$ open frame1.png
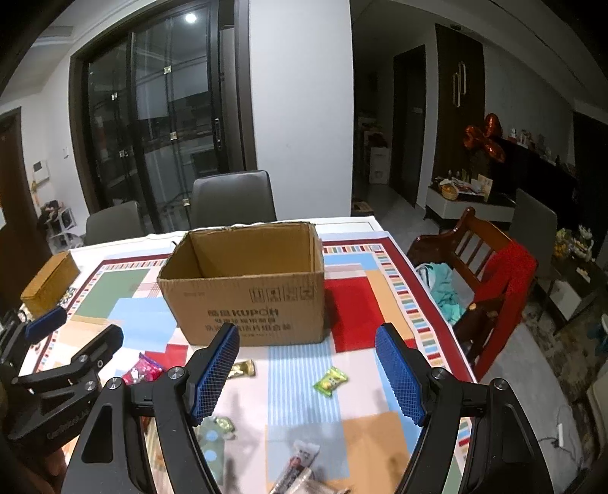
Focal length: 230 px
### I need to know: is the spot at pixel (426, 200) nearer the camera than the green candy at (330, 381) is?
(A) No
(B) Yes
A

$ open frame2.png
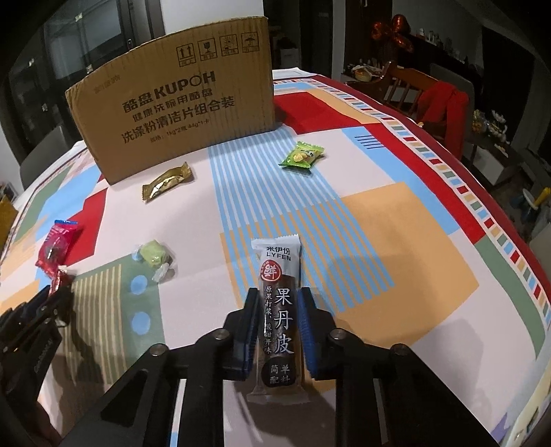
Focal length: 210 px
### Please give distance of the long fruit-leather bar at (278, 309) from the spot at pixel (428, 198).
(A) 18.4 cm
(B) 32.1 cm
A

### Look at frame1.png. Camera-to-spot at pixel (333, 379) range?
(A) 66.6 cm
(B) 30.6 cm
B

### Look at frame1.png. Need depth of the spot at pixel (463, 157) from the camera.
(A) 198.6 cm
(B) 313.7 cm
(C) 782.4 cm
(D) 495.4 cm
A

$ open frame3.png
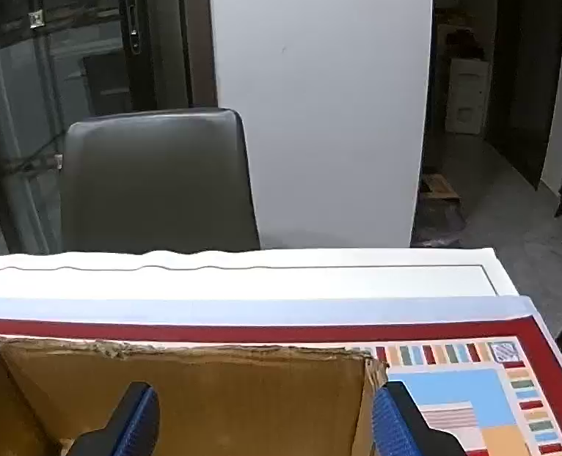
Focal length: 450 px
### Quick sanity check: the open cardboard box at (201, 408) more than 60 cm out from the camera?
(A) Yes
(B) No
B

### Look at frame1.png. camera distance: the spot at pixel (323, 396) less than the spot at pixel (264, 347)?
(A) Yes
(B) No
A

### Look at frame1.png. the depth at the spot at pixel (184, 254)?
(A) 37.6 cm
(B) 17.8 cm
A

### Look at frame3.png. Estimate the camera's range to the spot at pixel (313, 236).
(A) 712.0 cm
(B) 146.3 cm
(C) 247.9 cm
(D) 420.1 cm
B

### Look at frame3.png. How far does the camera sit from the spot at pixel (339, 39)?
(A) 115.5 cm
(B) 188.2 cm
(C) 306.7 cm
A

